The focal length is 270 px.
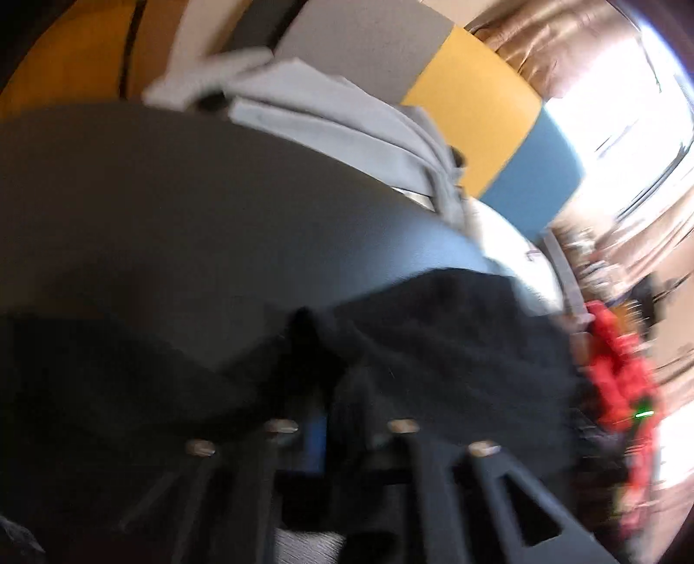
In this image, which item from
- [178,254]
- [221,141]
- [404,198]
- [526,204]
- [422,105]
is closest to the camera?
[178,254]

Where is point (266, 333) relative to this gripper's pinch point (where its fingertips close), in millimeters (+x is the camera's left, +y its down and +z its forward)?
(39, -18, 5)

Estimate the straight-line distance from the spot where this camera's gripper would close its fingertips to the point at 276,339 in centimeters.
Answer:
3.8

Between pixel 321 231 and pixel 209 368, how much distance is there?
122mm

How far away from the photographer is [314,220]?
192 millimetres

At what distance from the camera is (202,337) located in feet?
0.386

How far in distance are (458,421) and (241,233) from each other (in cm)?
18.5

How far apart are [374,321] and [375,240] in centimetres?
7.6

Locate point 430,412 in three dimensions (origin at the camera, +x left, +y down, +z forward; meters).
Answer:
(-0.054, 0.069, 0.148)

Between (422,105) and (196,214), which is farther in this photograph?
(422,105)

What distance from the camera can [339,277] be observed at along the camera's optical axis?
17.6 cm

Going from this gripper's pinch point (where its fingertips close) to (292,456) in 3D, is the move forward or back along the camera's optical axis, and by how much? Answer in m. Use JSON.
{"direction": "back", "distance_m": 0.065}

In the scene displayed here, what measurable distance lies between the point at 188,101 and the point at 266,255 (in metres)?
0.351

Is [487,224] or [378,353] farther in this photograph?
[487,224]

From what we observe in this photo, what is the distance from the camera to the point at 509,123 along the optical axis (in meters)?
0.553

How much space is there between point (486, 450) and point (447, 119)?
2.590 ft

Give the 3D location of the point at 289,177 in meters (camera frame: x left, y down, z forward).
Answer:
(0.045, -0.103, 0.204)

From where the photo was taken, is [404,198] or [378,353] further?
[404,198]

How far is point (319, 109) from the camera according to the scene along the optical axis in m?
0.397

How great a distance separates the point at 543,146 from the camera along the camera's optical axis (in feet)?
1.922

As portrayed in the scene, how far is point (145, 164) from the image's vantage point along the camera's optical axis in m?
0.144

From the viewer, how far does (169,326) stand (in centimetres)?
11.1

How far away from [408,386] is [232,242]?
0.449 feet

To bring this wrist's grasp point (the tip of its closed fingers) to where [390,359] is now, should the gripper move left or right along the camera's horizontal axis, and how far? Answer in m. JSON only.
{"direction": "right", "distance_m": 0.028}

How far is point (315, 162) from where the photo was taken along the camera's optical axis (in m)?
0.232

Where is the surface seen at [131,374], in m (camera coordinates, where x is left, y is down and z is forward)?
(0.098, 0.034, 0.091)

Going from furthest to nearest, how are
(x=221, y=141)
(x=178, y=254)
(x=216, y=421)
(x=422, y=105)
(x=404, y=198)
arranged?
(x=422, y=105), (x=404, y=198), (x=221, y=141), (x=178, y=254), (x=216, y=421)
